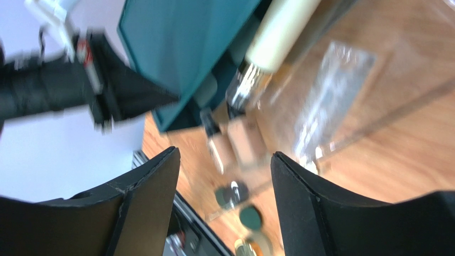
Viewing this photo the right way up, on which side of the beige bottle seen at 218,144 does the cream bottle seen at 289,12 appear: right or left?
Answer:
right
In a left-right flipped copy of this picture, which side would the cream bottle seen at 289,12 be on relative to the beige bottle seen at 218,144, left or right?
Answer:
left
